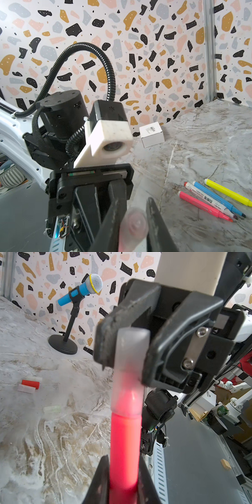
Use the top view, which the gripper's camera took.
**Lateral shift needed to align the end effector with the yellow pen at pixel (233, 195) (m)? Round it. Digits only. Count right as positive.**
0.24

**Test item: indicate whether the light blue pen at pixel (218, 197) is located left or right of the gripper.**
right

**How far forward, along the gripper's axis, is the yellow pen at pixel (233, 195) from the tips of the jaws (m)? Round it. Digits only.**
0.17

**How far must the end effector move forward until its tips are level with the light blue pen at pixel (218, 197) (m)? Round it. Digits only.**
0.17

